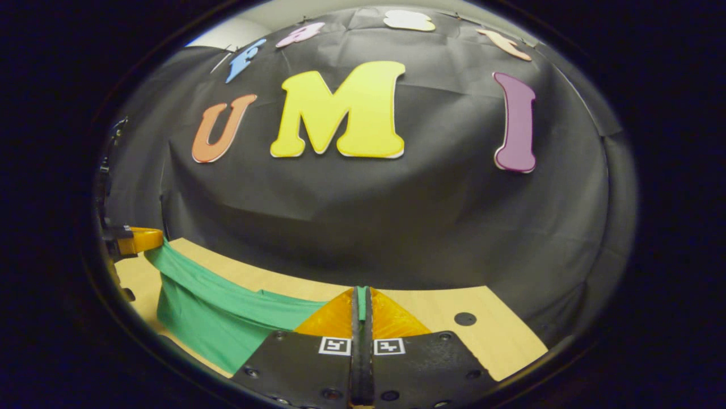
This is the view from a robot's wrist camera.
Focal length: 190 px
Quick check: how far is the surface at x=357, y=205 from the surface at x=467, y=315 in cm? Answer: 38.5
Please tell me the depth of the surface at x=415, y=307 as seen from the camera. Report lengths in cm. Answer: 34.2
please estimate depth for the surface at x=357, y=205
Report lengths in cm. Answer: 39.2
